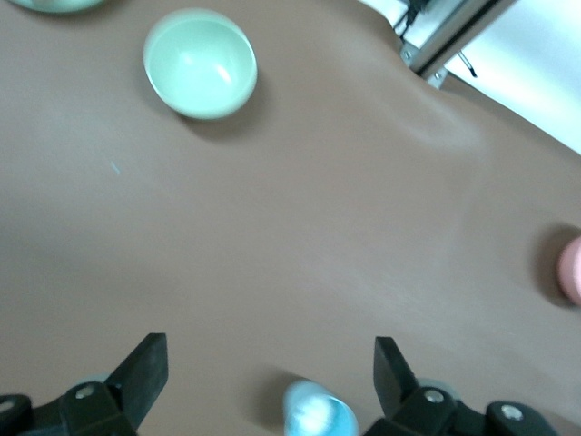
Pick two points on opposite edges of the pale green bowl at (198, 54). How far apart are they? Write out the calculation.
True size: about 13.2 cm
Edges: (154, 87), (247, 40)
Size in the image = sqrt((247 - 154)^2 + (87 - 40)^2) = 104 px
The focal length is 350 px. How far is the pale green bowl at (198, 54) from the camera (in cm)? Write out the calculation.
Distance = focal length * true size / size in the image = 350 * 13.2 / 104 = 44.4 cm
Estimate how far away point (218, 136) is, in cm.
48.0
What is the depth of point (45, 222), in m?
0.437
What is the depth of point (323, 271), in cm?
48.5
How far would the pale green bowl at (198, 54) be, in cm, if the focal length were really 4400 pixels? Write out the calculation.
Distance = focal length * true size / size in the image = 4400 * 13.2 / 104 = 558.5 cm
